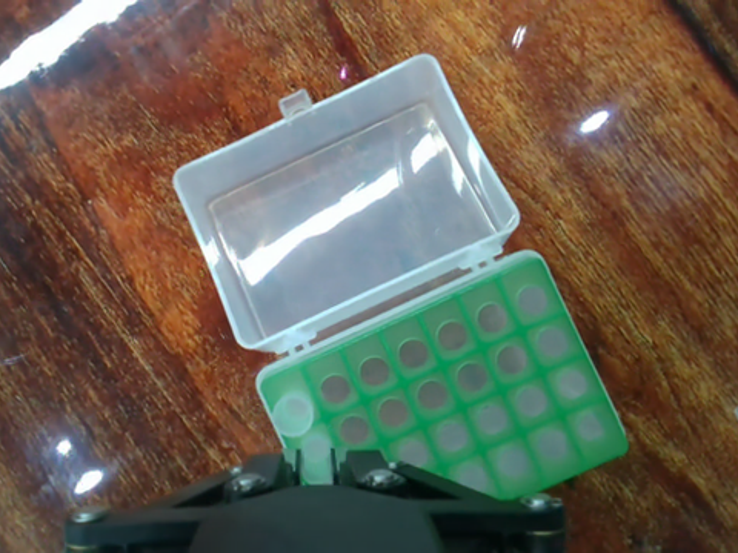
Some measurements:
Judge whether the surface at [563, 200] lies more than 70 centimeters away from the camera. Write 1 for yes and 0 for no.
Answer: 0
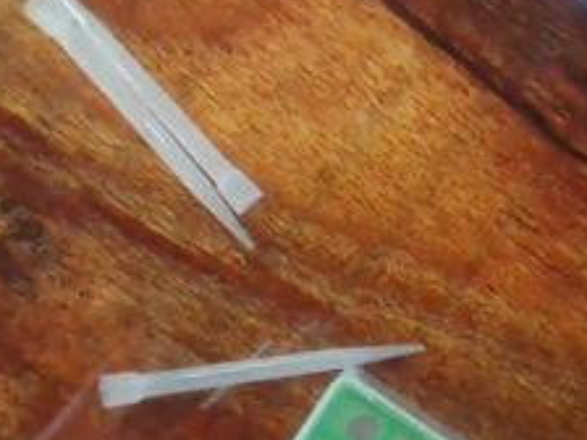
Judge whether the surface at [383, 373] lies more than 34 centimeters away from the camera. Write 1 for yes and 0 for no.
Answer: 1
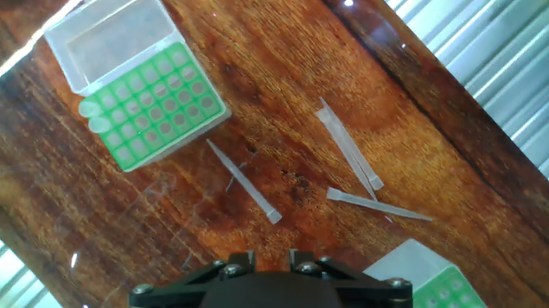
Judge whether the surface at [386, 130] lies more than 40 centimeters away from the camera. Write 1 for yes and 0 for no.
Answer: 1
